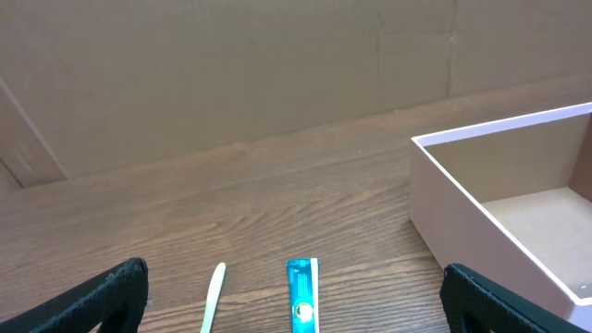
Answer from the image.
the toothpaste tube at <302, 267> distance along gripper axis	6 inches
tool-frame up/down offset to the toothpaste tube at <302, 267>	6 inches down
